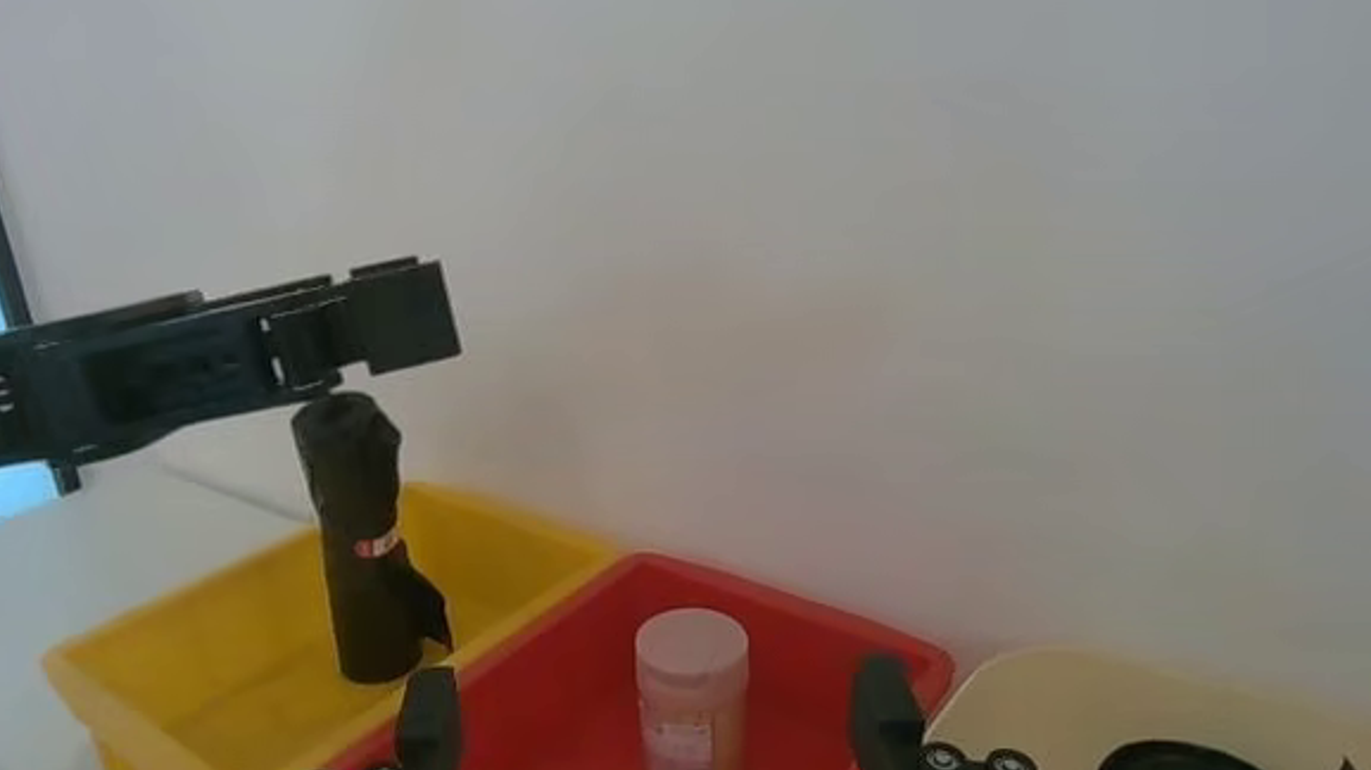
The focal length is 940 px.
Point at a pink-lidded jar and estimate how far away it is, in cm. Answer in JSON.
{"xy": [690, 649], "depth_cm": 40.3}
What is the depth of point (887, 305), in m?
0.40
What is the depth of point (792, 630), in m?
0.45
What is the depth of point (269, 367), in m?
0.23
